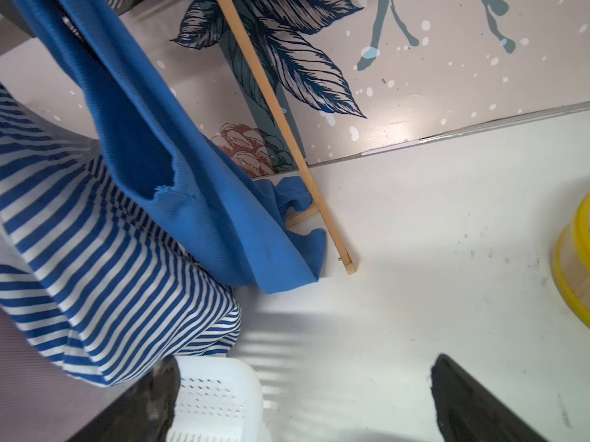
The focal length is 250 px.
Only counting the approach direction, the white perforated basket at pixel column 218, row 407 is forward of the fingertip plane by 0.09 meters.
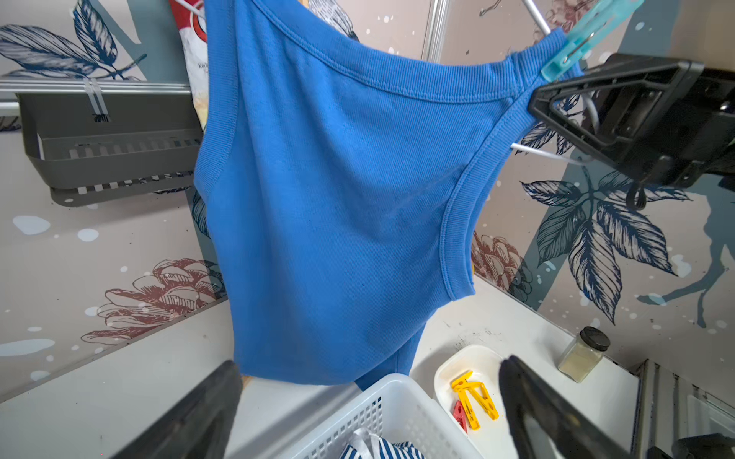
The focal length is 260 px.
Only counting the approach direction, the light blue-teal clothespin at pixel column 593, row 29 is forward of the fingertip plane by 0.14 meters.
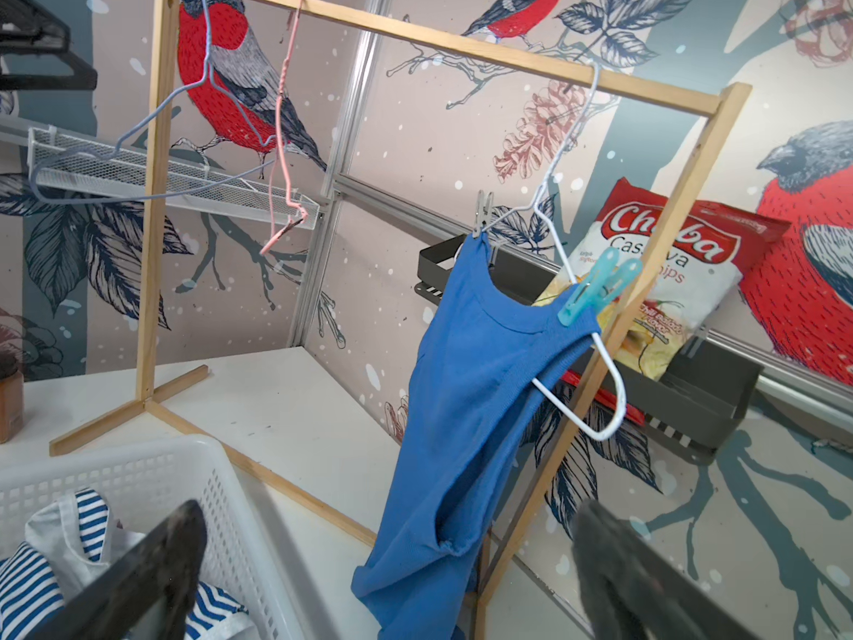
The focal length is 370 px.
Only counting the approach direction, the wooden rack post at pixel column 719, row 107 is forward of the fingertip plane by 0.27 meters.
